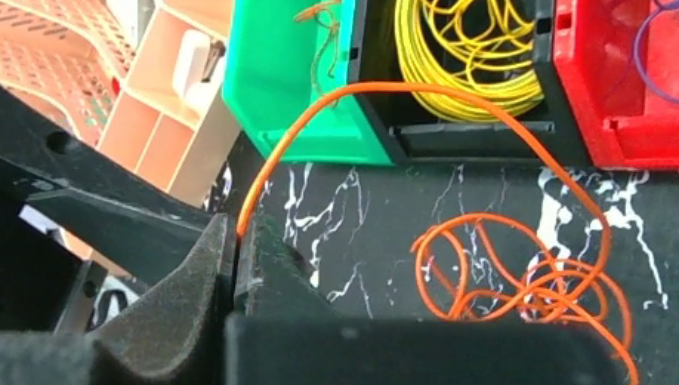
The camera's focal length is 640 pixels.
Query: Has the spot at pixel (580,262) got more than 56 cm of space between it and the camera?
A) No
B) Yes
Result: A)
Query: At what distance from the camera does the spot at pixel (522,8) appear?
A) 26.3 cm
B) 18.5 cm
C) 37.3 cm
Result: C)
Query: So how far away from us is the spot at pixel (539,222) in this picture?
A) 19.3 cm
B) 36.4 cm
Result: B)
Query: Which one is closer up, the spot at pixel (426,104) or the spot at pixel (666,57)?
A) the spot at pixel (666,57)
B) the spot at pixel (426,104)
Result: A)
Query: How far does the spot at pixel (286,8) lie from the point of view of this shot?
A) 46.9 cm
B) 21.5 cm
Result: A)
